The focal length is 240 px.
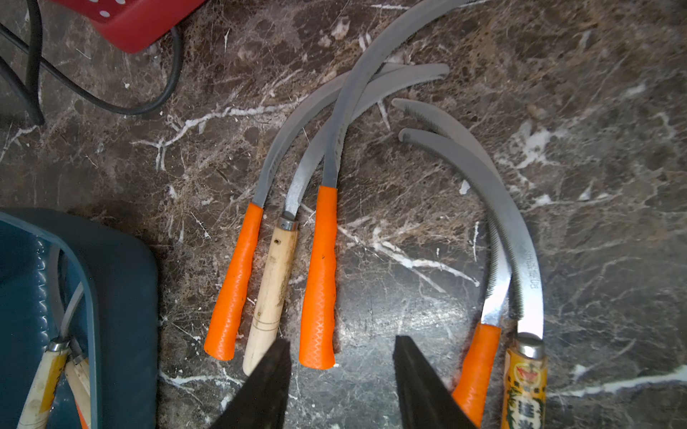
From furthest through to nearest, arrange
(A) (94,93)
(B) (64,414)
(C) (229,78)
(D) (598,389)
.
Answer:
(B) (64,414) > (A) (94,93) > (C) (229,78) > (D) (598,389)

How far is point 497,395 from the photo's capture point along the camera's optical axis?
183 millimetres

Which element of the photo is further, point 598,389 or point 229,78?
point 229,78

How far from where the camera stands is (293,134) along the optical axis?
0.206m

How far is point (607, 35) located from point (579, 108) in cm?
3.9

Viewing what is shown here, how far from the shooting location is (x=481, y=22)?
0.160 m

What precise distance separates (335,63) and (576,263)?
0.715 feet

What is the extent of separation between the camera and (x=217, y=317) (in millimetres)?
230

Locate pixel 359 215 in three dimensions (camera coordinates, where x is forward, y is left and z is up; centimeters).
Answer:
(19.9, -1.4, -0.1)

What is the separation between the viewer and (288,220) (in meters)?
0.202

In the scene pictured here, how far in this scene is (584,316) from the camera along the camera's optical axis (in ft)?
0.527

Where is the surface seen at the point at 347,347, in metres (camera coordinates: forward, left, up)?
(0.215, -0.004, -0.112)

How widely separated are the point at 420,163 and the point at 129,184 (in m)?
0.316

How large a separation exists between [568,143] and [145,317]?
39.2 centimetres

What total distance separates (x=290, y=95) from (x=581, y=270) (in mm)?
246

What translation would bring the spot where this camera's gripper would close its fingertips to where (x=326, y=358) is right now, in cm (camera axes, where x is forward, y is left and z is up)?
(11.0, 1.5, -6.5)

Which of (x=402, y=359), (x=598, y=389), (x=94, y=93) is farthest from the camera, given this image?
(x=94, y=93)

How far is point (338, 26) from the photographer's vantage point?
188 mm

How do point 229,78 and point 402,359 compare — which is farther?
point 229,78

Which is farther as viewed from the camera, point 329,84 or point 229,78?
point 229,78

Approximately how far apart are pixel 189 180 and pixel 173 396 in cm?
24.6

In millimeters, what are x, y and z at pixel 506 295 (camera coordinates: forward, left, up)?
(170, -116, -54)

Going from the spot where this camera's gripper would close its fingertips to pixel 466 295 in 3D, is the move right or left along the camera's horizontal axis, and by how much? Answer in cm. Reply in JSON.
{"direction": "right", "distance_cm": 9.2}

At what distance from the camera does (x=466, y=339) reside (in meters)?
0.185

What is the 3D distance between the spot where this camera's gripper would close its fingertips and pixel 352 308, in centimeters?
11.8

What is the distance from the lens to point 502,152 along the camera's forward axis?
16.5cm

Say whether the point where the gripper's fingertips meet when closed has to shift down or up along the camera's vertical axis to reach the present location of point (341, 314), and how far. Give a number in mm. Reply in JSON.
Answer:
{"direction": "down", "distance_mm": 34}
